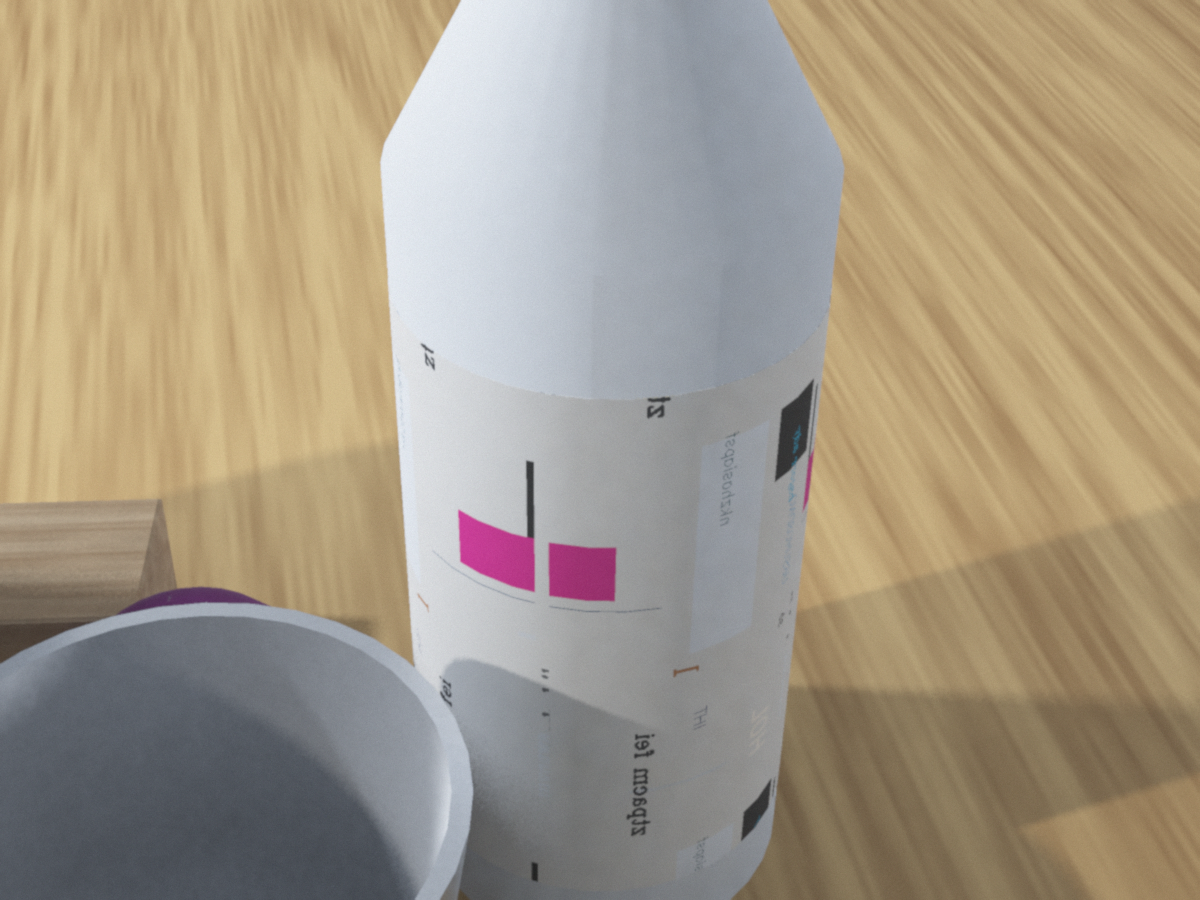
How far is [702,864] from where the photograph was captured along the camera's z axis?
319 millimetres

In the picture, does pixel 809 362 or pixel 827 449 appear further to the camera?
pixel 827 449

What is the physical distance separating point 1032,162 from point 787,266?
13.85 inches

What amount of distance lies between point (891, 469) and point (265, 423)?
160 mm

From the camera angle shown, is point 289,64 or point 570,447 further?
point 289,64

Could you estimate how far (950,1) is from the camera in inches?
26.81

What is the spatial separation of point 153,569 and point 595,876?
11.7 centimetres

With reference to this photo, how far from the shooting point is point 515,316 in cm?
24.5

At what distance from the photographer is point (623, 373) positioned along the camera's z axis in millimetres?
248

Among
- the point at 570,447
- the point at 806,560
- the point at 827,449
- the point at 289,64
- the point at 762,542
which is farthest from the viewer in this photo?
the point at 289,64

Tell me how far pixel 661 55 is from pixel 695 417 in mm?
53

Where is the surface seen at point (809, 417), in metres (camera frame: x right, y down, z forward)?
(0.033, -0.005, 0.277)

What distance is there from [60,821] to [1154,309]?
0.35 m

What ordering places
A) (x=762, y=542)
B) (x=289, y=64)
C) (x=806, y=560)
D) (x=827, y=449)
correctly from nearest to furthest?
(x=762, y=542) < (x=806, y=560) < (x=827, y=449) < (x=289, y=64)

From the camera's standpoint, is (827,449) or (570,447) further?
(827,449)

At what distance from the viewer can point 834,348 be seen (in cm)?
48.5

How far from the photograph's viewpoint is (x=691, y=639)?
28.2 centimetres

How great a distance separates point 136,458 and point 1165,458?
10.23 inches

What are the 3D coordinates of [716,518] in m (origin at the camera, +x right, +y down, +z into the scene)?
(0.018, 0.010, 0.269)

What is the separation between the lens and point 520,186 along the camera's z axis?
0.784 ft

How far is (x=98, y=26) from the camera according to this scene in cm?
65.0

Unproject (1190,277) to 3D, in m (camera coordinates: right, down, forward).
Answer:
(0.174, -0.051, 0.518)

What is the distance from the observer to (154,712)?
0.28m
